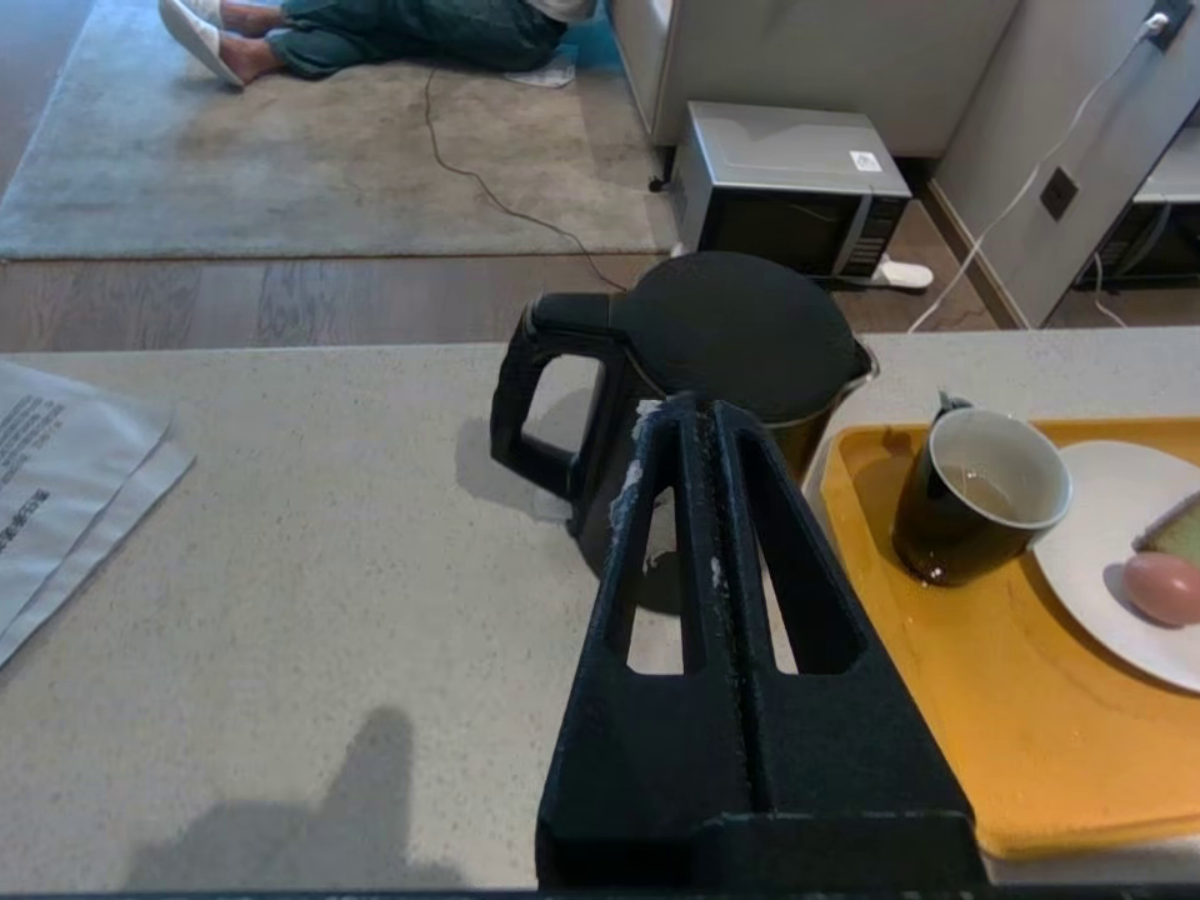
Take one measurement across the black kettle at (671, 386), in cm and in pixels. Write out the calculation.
True span: about 20.4 cm
Endpoints: (504, 464), (838, 310)
Span in the image = sqrt((838 - 504)^2 + (464 - 310)^2) = 368 px
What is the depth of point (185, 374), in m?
0.563
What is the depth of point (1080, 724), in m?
0.499
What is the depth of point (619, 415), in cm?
41.9
